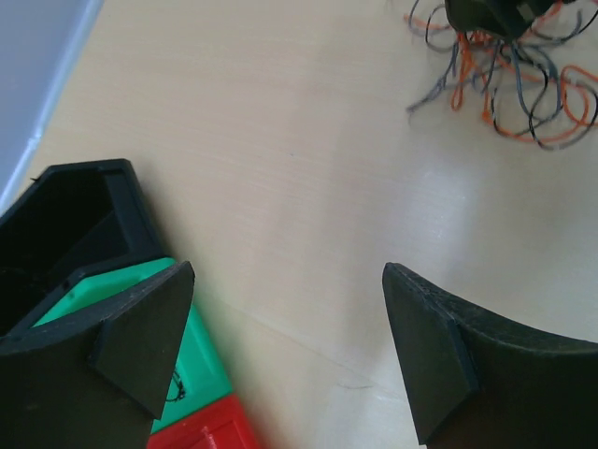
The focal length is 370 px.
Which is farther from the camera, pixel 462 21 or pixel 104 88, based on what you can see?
pixel 104 88

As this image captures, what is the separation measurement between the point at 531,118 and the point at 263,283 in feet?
0.734

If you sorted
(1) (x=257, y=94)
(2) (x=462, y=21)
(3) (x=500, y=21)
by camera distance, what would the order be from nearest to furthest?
(3) (x=500, y=21) → (2) (x=462, y=21) → (1) (x=257, y=94)

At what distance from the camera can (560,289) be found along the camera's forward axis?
21.3 centimetres

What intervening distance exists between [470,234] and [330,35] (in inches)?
8.27

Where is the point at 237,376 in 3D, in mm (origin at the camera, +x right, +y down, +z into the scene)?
(-50, 115, 285)

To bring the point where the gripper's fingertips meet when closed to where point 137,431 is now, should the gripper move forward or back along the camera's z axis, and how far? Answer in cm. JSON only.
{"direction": "back", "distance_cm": 4.8}

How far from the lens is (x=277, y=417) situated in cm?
26.5

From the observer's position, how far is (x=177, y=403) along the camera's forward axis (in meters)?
0.237

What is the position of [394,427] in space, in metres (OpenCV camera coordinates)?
(0.060, 0.127, 0.233)

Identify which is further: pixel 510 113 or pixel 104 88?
pixel 104 88

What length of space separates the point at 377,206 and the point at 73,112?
41.1 centimetres

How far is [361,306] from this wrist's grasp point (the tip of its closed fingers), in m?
0.125

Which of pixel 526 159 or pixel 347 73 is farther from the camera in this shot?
pixel 347 73

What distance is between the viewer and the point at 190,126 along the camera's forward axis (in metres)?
0.365

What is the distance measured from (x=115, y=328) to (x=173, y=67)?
37.7 cm

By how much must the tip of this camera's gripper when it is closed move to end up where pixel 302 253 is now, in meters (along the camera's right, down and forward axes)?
(0.006, 0.002, 0.137)

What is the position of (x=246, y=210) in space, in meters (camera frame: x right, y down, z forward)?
(-0.048, -0.016, 0.316)

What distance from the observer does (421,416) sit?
4.23 inches

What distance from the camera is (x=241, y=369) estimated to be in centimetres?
28.5

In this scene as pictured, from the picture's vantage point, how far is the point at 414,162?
0.869ft

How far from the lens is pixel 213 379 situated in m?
0.254

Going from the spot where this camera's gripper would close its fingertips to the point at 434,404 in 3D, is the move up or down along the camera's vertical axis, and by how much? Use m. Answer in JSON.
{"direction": "down", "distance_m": 0.030}

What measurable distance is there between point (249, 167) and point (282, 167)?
34 mm

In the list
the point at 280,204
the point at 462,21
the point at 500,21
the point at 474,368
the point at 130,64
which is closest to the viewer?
the point at 474,368

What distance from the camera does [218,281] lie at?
0.312m

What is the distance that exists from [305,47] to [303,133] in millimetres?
85
